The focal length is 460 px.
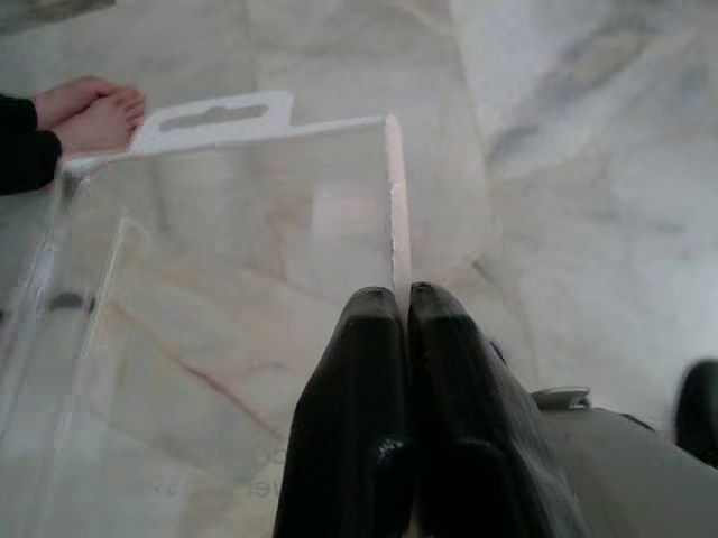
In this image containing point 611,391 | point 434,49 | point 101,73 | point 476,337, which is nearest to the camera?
point 476,337

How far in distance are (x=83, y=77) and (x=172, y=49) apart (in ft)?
0.527

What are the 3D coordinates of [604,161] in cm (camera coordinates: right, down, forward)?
(34.4, -14.6, 64.3)

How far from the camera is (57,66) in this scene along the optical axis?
2.852 ft

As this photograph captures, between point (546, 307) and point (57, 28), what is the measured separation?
3.338 feet

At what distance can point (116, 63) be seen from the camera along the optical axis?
84.8 centimetres

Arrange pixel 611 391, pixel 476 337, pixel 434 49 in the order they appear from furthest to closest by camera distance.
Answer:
pixel 434 49
pixel 611 391
pixel 476 337

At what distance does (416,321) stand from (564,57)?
73.4 cm

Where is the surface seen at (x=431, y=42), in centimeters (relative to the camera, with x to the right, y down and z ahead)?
(10.8, -34.7, 70.9)

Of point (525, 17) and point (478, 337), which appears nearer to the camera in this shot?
point (478, 337)

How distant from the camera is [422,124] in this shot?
2.270ft

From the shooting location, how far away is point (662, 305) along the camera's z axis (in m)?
0.603

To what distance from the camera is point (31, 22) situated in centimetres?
88.5

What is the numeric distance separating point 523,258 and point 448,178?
15.8cm

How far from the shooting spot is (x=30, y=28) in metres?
0.886

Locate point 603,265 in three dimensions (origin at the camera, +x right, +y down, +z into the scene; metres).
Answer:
(0.331, 0.001, 0.622)

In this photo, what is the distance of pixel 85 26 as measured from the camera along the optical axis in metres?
0.870

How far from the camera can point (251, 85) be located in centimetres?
76.6

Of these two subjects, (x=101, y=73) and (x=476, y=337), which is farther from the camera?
(x=101, y=73)

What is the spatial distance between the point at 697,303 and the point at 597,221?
0.164 meters

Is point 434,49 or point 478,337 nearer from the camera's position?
point 478,337

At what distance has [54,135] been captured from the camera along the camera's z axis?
75.4 centimetres

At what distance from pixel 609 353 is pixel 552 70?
0.416 meters
